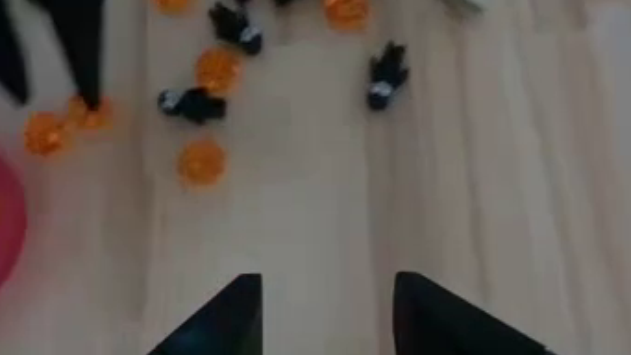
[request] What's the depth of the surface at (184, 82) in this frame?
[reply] Around 32.1 cm.
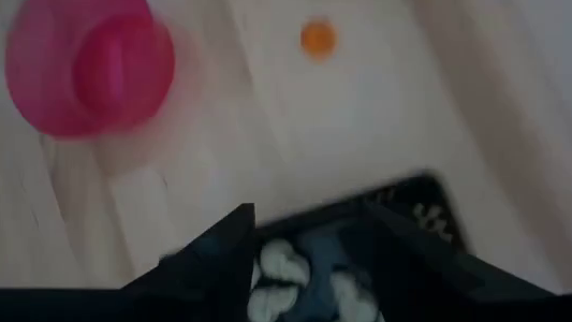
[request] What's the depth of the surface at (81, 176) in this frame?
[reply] Around 26.9 cm.
